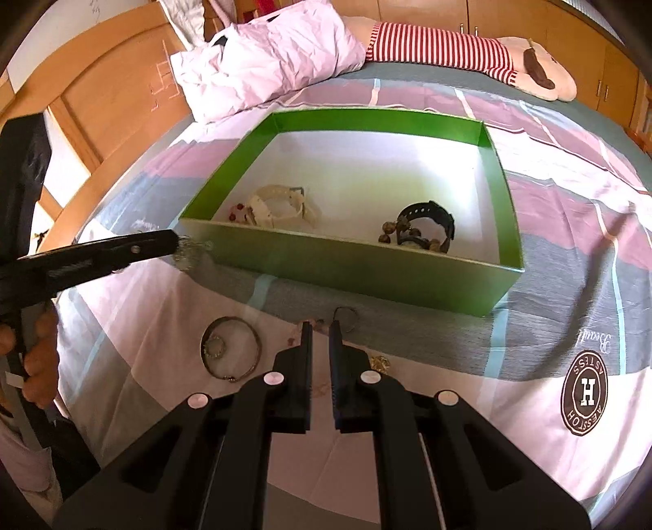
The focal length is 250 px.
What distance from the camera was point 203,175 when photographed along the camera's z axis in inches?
14.76

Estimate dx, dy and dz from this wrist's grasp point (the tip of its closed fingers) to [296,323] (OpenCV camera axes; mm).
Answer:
(-22, 11, 74)

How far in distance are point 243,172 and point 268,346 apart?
0.651ft

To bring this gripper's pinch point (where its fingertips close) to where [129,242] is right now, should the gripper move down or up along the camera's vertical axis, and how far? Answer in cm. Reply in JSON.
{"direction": "up", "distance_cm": 5.1}

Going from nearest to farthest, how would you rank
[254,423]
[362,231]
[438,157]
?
1. [254,423]
2. [362,231]
3. [438,157]

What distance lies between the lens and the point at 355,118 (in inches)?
10.45

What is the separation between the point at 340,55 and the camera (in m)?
0.518

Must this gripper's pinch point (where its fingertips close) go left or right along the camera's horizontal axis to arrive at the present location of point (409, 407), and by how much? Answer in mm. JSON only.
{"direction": "right", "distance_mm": 24}

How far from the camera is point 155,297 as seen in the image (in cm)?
24.8

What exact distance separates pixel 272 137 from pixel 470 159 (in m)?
0.261

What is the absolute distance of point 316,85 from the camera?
1.777 feet

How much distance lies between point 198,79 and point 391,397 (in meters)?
0.759

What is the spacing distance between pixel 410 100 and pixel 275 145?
0.315 metres

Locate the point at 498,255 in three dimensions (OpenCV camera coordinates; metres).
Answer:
(0.137, -0.008, 0.160)

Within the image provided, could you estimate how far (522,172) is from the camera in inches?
9.87

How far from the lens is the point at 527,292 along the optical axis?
17.0cm

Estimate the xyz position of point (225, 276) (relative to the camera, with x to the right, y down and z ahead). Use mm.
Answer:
(-99, 11, 243)

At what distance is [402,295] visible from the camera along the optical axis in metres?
0.184

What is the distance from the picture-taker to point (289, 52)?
469mm

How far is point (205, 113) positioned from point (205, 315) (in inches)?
20.96

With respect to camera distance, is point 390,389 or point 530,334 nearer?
point 390,389

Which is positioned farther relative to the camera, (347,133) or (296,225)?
(347,133)

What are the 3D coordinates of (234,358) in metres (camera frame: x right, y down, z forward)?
(-0.074, 0.079, 0.196)

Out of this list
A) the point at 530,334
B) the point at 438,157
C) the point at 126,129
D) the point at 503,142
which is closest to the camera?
the point at 530,334

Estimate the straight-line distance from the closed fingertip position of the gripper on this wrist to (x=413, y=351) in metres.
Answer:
0.085

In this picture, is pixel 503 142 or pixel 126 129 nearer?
pixel 503 142

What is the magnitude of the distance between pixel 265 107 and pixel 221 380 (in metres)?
0.575
